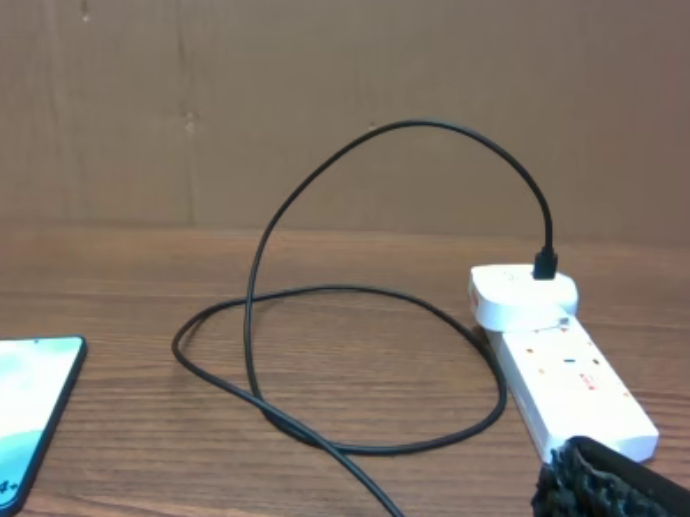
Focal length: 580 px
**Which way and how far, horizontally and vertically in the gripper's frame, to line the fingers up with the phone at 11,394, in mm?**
179 millimeters left, 170 millimeters down

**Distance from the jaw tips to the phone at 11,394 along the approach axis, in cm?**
23.1 centimeters

